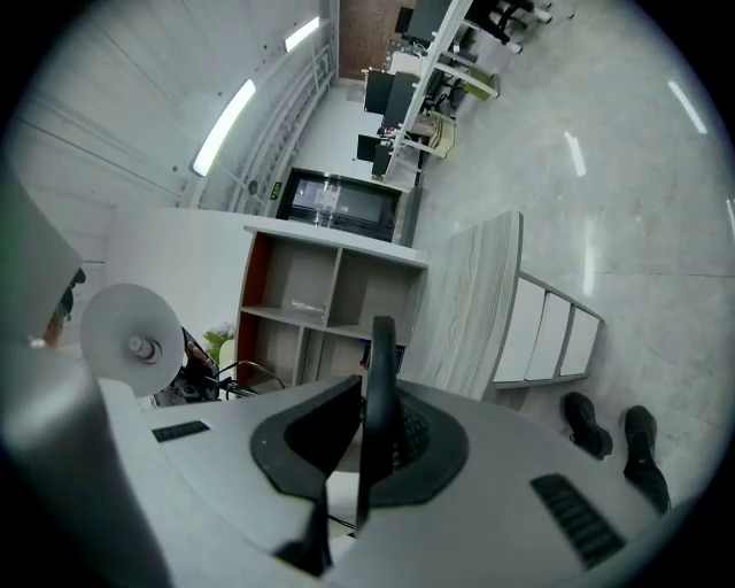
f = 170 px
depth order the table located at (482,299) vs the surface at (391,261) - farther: the surface at (391,261)
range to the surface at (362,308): 2 feet
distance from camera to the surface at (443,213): 6 feet
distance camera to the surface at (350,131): 9 feet
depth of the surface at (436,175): 8 feet
